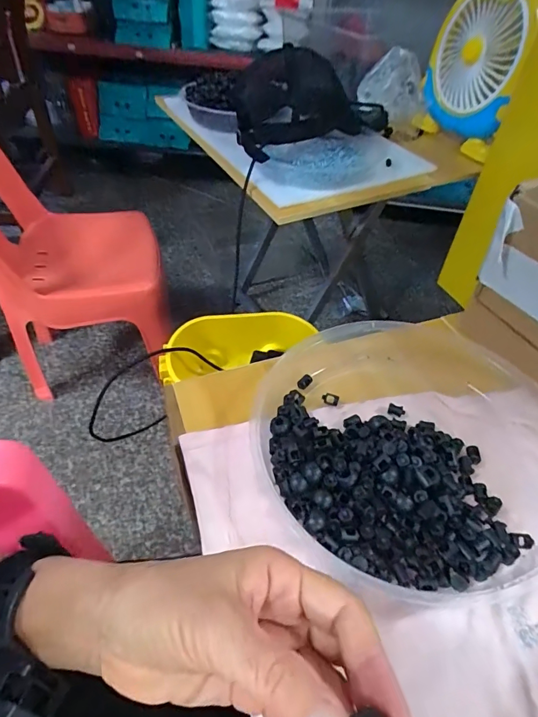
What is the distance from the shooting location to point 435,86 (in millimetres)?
801

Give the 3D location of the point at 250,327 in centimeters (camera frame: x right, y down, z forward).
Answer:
(-3.0, -5.1, 68.6)

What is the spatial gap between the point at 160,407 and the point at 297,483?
2.477 feet

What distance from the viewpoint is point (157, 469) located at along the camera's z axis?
2.954ft

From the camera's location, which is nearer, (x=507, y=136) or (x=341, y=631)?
(x=341, y=631)

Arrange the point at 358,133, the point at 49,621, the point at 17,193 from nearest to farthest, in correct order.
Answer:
the point at 49,621, the point at 358,133, the point at 17,193

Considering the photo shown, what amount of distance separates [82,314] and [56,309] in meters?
0.046

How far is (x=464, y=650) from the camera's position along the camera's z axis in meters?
0.250

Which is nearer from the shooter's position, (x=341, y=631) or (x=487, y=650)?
(x=341, y=631)

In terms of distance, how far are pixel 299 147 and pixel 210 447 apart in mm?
572

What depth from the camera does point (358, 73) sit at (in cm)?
85.0

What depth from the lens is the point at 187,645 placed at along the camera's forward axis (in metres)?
0.163

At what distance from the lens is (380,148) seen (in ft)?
2.373

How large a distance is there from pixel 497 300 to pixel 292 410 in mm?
226

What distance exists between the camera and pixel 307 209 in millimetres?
633

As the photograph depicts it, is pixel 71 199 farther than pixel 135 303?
Yes

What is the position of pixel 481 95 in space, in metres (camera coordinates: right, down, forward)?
(0.389, -0.483, 0.771)

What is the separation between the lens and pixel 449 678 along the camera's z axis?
0.241 m

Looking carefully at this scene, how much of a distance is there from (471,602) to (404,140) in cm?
82.1

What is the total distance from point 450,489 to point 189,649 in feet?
0.702

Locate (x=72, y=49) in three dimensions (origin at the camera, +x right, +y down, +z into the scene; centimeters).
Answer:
(-68.9, -108.7, 147.7)

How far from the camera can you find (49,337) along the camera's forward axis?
1146 millimetres

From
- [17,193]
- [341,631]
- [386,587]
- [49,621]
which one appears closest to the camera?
[341,631]
